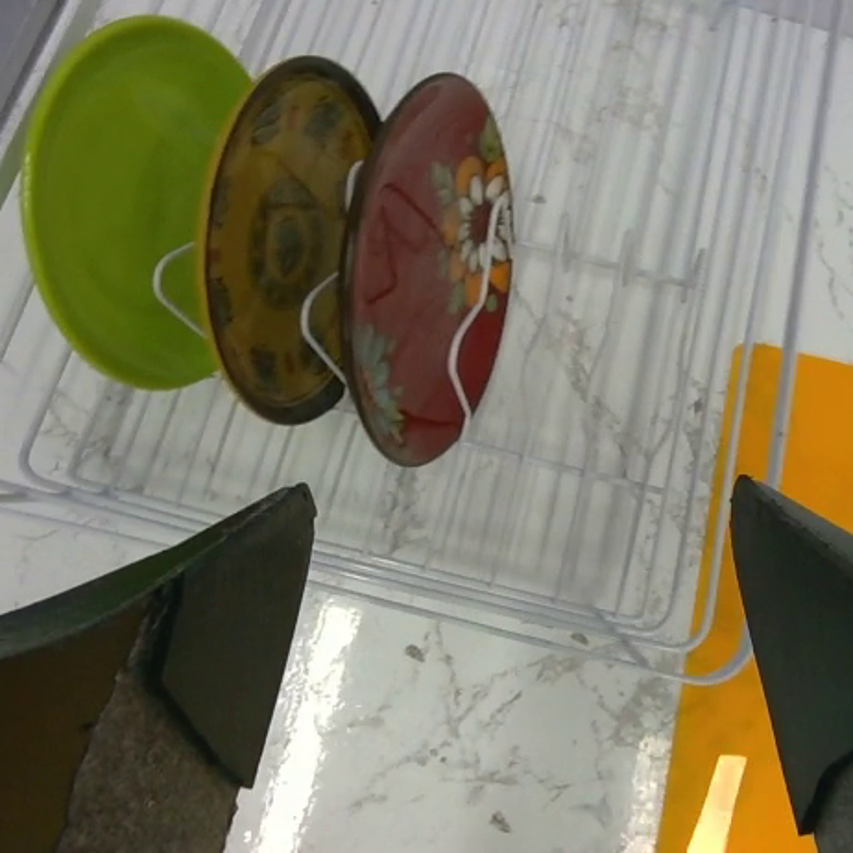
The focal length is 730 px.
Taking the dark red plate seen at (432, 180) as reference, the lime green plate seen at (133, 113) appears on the left side in the photo.
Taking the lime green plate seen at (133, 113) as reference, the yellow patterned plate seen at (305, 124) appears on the right side in the photo.
